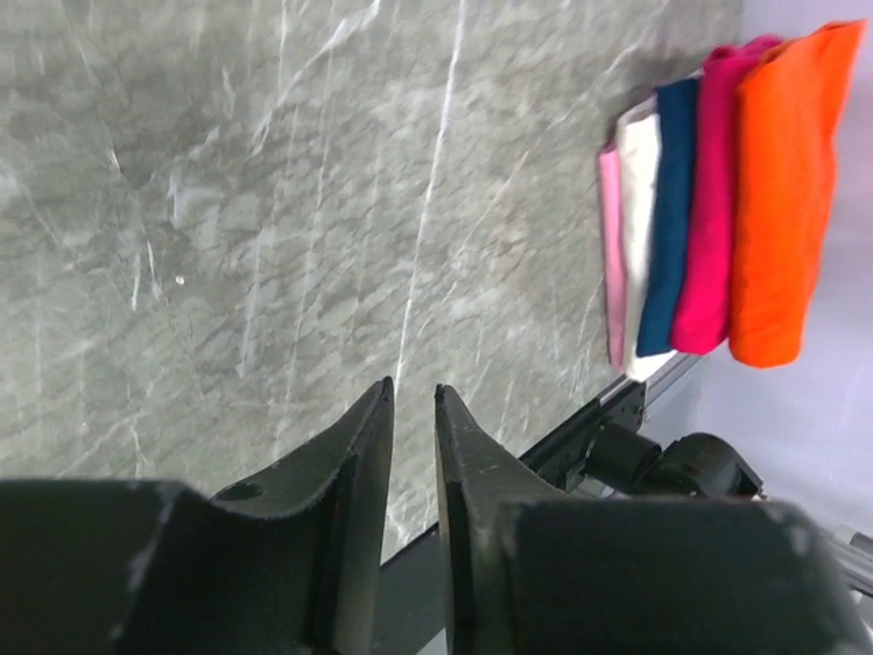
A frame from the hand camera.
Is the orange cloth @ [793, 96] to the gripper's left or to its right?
right

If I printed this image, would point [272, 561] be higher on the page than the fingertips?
no

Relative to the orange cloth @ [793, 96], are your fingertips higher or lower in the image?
lower

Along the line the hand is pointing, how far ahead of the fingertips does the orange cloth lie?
about 10.6 in

